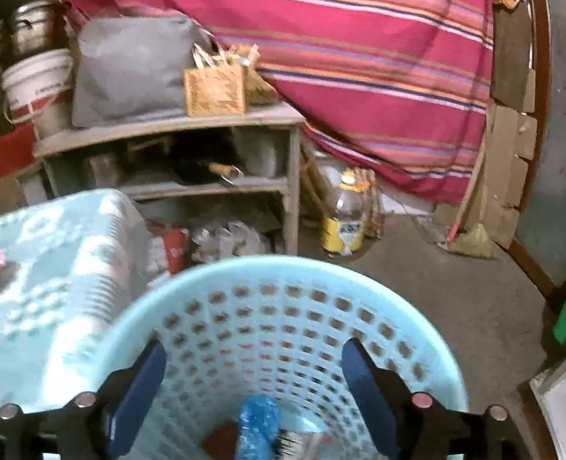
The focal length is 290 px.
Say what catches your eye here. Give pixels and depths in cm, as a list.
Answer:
- striped cloth [345, 47]: 89.3 cm
- bucket [37, 88]: 64.2 cm

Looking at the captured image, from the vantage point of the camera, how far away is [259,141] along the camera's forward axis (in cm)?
78.8

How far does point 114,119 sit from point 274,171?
523mm

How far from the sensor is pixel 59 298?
0.714ft

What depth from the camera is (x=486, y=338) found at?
2.551ft

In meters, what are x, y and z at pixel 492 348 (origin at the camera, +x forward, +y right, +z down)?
(0.736, 0.728, 0.367)

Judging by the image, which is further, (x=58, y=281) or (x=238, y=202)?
(x=238, y=202)

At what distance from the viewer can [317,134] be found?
110.5 cm

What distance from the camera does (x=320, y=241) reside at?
3.657 ft

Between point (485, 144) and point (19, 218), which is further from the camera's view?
point (485, 144)

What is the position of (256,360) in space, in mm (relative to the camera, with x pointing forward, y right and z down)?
(299, -28, 145)

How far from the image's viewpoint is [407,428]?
61 millimetres

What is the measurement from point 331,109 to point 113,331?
1.038 metres

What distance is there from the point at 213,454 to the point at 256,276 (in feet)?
0.742

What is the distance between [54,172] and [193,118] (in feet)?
1.545

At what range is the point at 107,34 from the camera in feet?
1.966

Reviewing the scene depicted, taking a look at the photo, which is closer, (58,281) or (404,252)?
(58,281)

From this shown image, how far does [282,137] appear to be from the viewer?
0.754 meters
